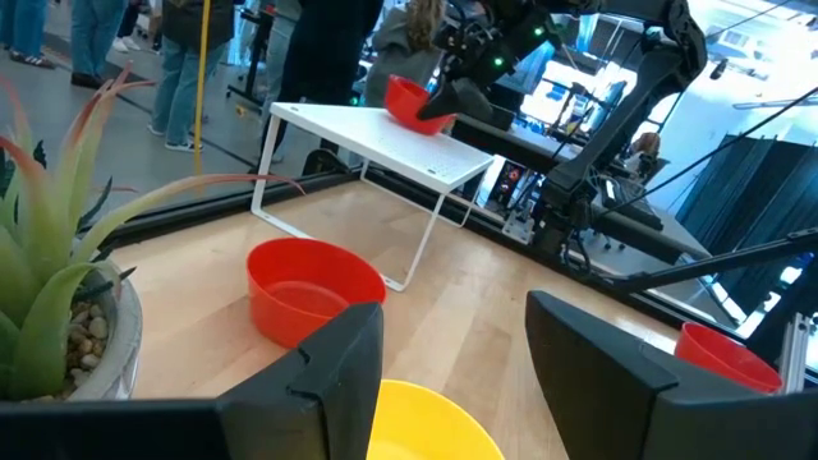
### Suppose the image is cut in two down the middle and only the right piece is saved. Is the green plant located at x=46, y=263 in the saved piece?
[A] yes
[B] no
B

### With the gripper at the image centre, which of its sides is more likely to bump the green plant, left or right?
[A] right
[B] left
B

